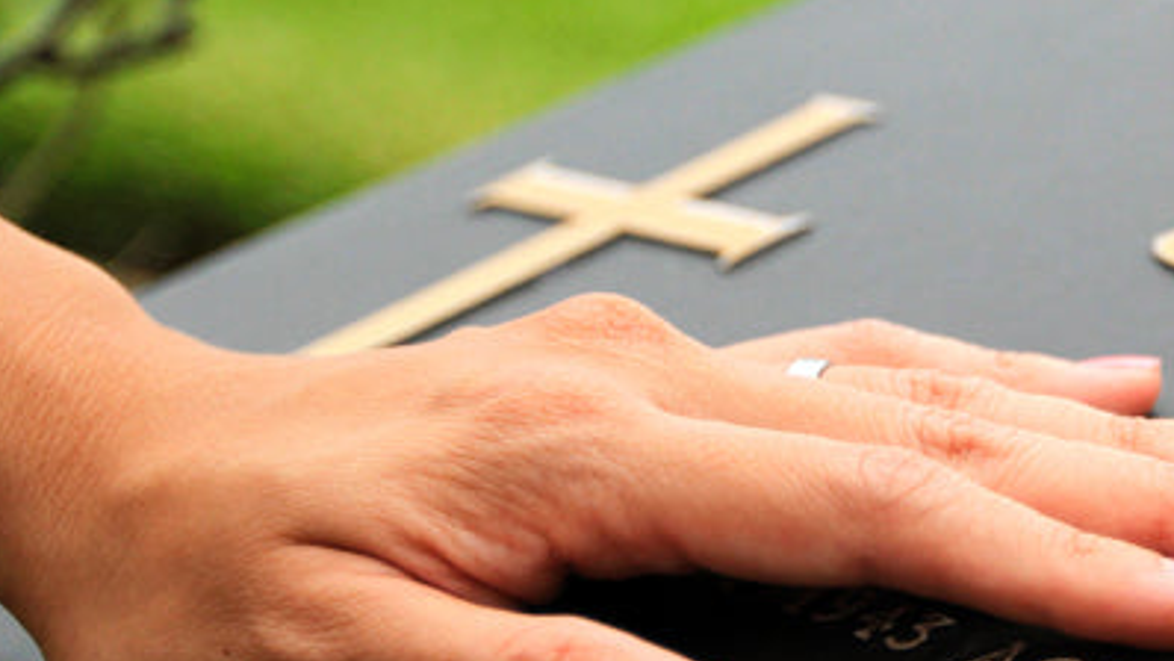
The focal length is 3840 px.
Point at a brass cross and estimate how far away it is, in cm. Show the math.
Location: (615, 219)
Opposite edges: (302, 349), (868, 119)
Size in pixels = √((868 − 302)² + (349 − 119)²) = 611 px
Actual size ≈ 8.5 cm
Depth = focal length × actual size ÷ size in pixels = 3840 × 8.5 ÷ 611 = 53.4 cm
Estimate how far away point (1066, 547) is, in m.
0.386
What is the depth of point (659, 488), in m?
0.389
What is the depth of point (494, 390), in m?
0.394
